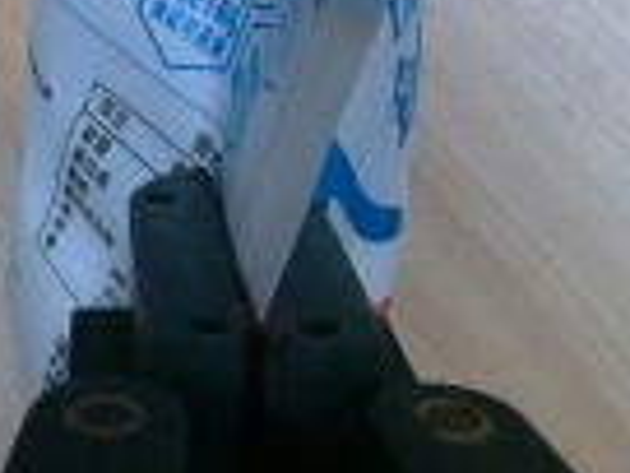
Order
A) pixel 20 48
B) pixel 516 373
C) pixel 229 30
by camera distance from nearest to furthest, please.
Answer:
pixel 229 30 → pixel 20 48 → pixel 516 373

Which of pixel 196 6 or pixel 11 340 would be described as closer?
pixel 196 6

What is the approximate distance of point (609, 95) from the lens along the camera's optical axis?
0.259 meters

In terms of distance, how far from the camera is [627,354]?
0.268m

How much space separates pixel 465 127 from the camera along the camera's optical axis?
0.831ft

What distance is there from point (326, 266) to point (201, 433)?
0.070ft

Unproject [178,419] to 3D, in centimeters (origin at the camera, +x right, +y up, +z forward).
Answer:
(-1.0, -1.3, 7.3)

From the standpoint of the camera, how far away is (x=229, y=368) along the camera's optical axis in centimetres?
8.2

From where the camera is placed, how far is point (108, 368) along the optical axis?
0.290 ft

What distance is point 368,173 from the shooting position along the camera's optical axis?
0.138 m

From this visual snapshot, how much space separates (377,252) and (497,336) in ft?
0.398

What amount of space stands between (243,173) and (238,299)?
0.030 meters

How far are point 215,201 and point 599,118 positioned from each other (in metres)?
0.162

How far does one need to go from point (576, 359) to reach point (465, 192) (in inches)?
2.01

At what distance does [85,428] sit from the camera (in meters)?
0.071

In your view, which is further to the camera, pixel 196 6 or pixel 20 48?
pixel 20 48

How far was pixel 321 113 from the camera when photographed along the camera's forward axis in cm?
9.8

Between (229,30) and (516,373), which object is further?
(516,373)

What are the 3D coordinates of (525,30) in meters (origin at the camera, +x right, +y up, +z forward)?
(0.049, 0.049, 0.253)

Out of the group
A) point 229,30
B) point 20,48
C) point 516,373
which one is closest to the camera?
point 229,30

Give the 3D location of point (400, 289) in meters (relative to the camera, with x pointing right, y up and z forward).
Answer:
(0.020, -0.013, 0.256)

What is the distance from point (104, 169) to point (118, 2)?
0.084ft

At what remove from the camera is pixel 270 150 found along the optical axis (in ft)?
0.357
